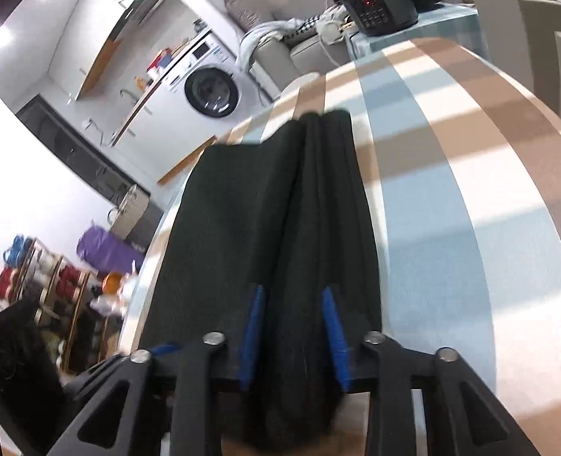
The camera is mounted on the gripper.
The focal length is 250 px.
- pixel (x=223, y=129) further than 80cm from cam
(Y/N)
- Y.
